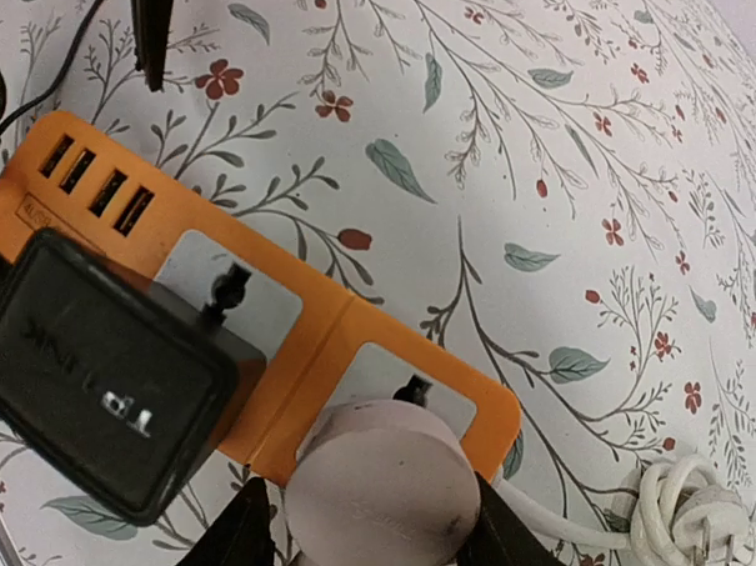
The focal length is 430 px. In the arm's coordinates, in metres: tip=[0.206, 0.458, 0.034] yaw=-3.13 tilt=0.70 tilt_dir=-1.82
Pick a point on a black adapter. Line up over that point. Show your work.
Black adapter: pixel (119, 379)
Going straight down, the gripper lands at: (363, 496)
Error right in the image ≈ -0.045 m
Error up in the image ≈ 0.028 m
Image right, in the arm's axes = (cos(yaw), sin(yaw)) = (cos(-3.13), sin(-3.13)) = (-1.000, -0.012)
Image up, in the arm's axes = (-sin(yaw), cos(yaw)) = (0.012, -1.000)
Move = error right * image right + error up * image up = -0.045 * (-1.000, -0.012) + 0.028 * (0.012, -1.000) = (0.045, -0.027) m
Goal = tip + move = (0.206, 0.458) + (0.045, -0.027) = (0.251, 0.431) m
Distance to move = sqrt(0.045^2 + (-0.027)^2) = 0.052 m
Lined up before the move (within 0.02 m)? 0.052 >= 0.02, so no
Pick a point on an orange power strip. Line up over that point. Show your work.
Orange power strip: pixel (71, 179)
Going straight down, the gripper lands at: (363, 496)
Error right in the image ≈ -0.077 m
Error up in the image ≈ 0.077 m
Image right, in the arm's axes = (cos(yaw), sin(yaw)) = (cos(-3.13), sin(-3.13)) = (-1.000, -0.012)
Image up, in the arm's axes = (-sin(yaw), cos(yaw)) = (0.012, -1.000)
Move = error right * image right + error up * image up = -0.077 * (-1.000, -0.012) + 0.077 * (0.012, -1.000) = (0.078, -0.076) m
Goal = tip + move = (0.206, 0.458) + (0.078, -0.076) = (0.284, 0.382) m
Distance to move = sqrt(0.078^2 + (-0.076)^2) = 0.109 m
Lined up before the move (within 0.02 m)? 0.109 >= 0.02, so no
